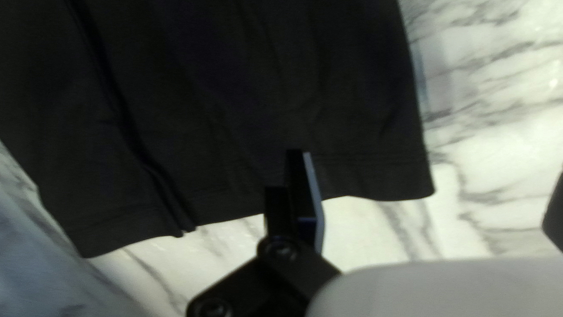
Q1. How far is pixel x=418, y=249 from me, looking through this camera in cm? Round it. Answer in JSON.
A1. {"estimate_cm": 25}

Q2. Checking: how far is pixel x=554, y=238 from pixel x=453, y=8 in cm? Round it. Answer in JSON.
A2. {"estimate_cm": 9}

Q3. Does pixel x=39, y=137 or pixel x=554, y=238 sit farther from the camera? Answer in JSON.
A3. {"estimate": "pixel x=39, y=137"}

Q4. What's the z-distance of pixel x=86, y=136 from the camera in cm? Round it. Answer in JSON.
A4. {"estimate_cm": 24}

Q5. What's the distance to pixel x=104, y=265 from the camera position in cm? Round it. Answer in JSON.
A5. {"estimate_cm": 33}

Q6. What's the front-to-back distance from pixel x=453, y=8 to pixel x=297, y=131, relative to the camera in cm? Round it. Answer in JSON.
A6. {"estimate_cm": 4}

